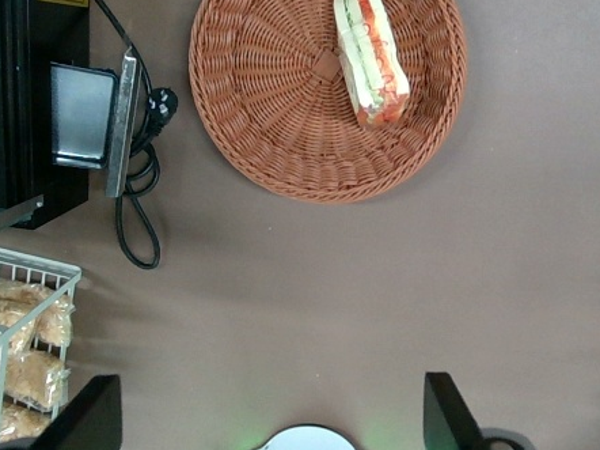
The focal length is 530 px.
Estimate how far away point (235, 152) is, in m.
0.58
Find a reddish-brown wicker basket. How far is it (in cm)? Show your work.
Location: (269, 89)
Opposite edges: (190, 61), (466, 61)
Size in the image = 466 - 190 = 276 px
True size: about 28.8 cm
Depth = focal length * true size / size in the image = 530 * 28.8 / 276 = 55.3 cm
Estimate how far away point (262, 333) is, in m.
0.69
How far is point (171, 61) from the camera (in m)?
0.61
